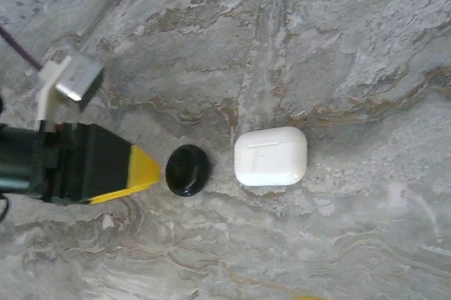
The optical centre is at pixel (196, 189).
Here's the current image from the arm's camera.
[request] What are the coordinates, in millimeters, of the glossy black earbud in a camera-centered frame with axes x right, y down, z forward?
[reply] -9, -16, 302
